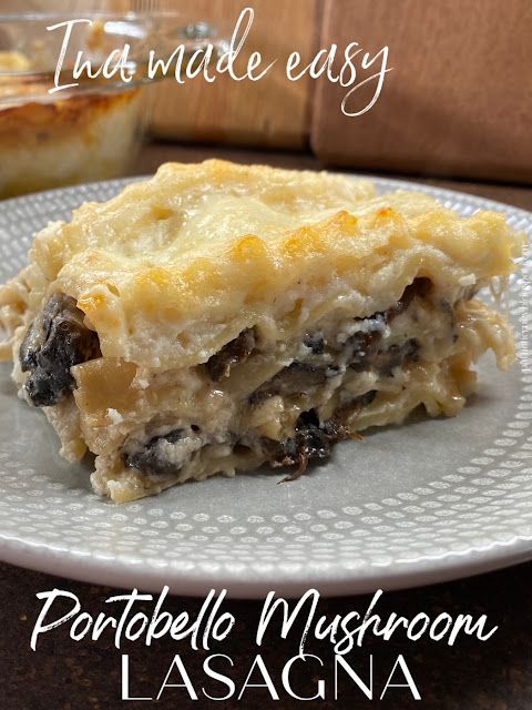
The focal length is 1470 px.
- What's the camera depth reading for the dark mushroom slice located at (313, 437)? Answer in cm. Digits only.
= 31.4
